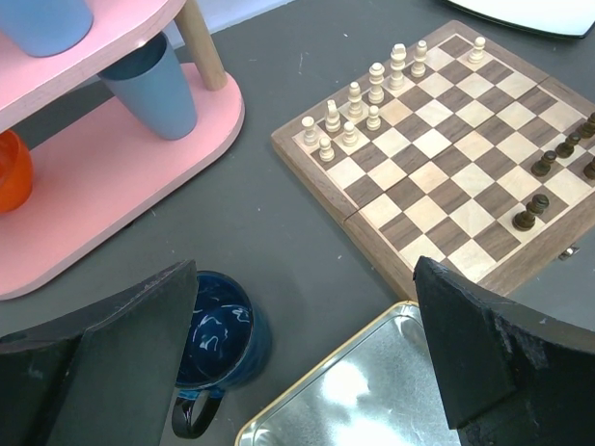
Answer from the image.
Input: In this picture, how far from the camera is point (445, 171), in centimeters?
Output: 37.8cm
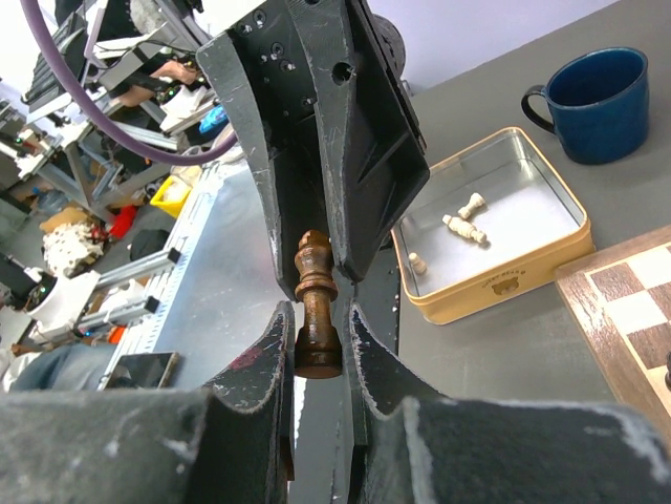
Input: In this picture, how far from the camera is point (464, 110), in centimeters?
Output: 63.8cm
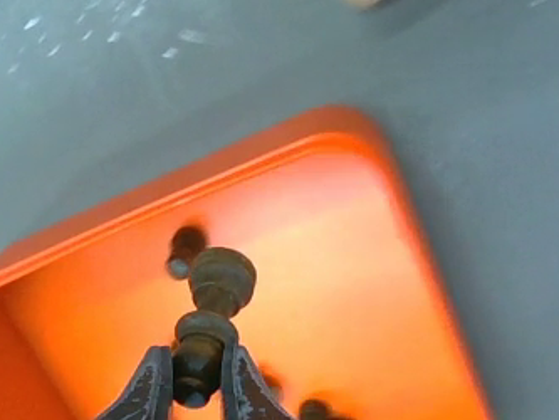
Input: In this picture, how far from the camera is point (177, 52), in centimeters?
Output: 25.4cm
